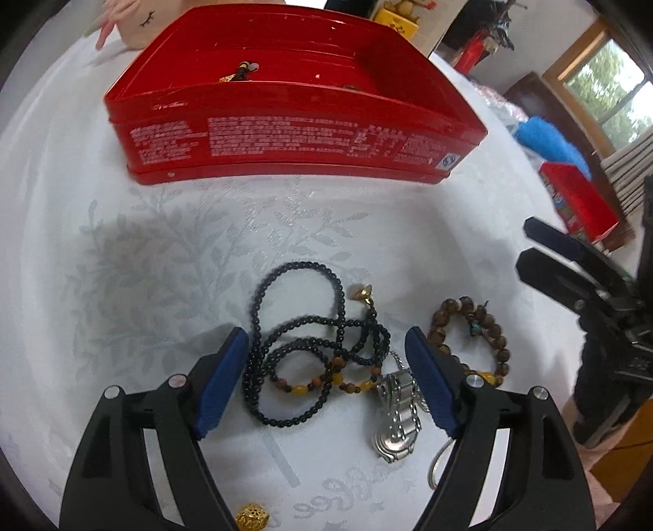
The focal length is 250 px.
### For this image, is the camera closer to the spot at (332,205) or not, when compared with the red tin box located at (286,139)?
No

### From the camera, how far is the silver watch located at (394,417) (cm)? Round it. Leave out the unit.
11

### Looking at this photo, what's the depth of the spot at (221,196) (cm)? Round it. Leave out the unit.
14

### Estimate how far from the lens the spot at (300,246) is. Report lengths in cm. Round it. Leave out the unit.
14

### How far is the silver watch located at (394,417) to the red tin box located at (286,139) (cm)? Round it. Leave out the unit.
16

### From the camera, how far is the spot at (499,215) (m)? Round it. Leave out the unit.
0.21

